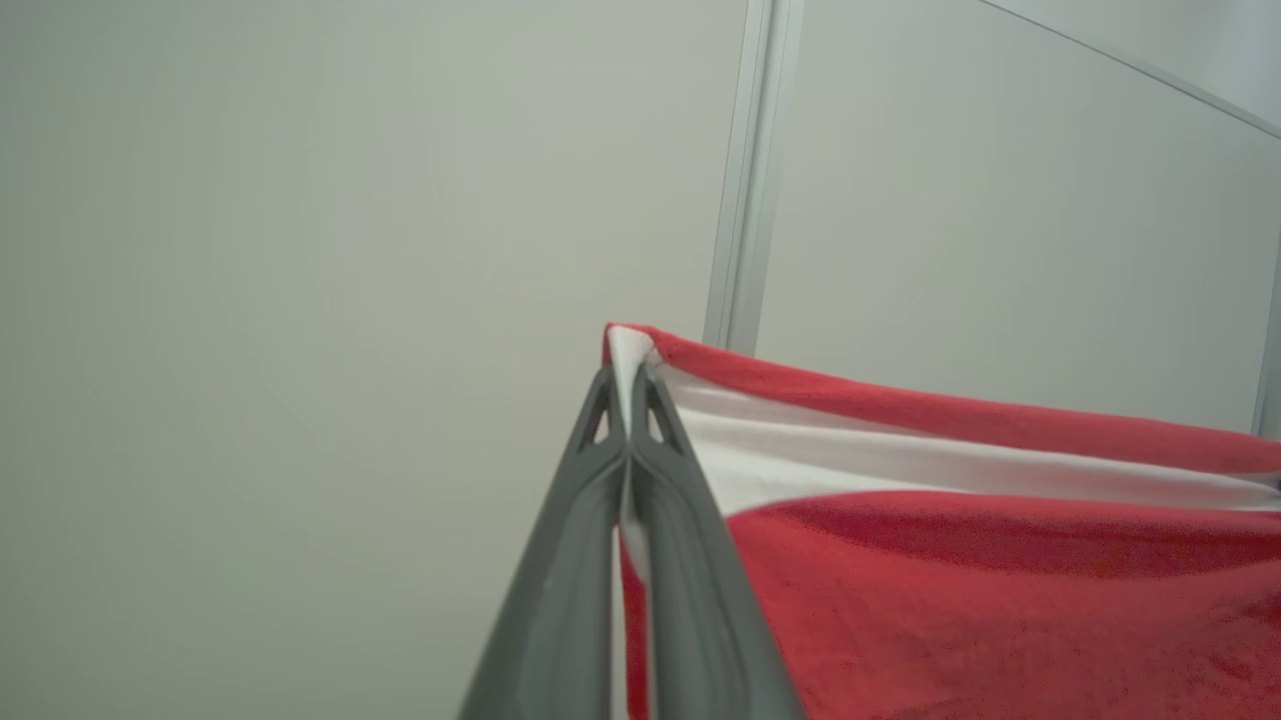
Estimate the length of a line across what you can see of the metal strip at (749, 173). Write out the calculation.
Actual size ≈ 6.2 cm
Endpoints: (725, 170), (777, 177)
Size in pixels = √((777 − 725)² + (177 − 170)²) = 52 px
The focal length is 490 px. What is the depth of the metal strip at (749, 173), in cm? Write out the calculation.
Depth = focal length × actual size / size in pixels = 490 × 6.2 / 52 = 58.4 cm
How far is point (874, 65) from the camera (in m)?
0.591
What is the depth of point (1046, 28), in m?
0.648
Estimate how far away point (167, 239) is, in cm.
39.4
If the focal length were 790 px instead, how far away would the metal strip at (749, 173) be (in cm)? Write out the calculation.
Depth = focal length × actual size / size in pixels = 790 × 6.2 / 52 = 94.2 cm
